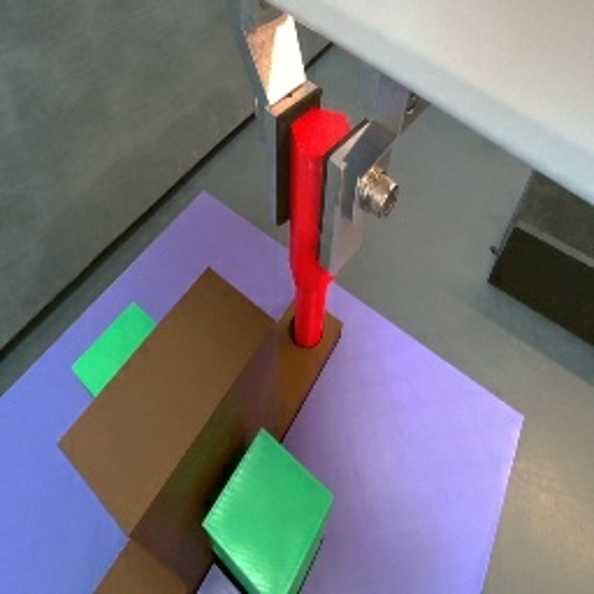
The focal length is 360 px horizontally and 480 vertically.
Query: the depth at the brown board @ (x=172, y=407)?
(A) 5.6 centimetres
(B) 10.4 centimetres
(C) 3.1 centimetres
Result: B
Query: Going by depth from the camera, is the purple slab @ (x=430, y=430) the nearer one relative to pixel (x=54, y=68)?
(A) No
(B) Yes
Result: B
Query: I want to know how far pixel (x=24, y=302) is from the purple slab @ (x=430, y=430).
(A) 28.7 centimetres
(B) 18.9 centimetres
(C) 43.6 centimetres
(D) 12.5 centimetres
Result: A
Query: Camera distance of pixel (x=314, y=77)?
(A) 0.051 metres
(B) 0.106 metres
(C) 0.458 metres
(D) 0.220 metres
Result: C
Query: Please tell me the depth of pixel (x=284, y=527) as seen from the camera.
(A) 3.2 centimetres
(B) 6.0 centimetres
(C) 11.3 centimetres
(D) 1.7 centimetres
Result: C
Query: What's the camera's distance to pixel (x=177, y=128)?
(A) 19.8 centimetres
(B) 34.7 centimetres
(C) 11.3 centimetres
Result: B
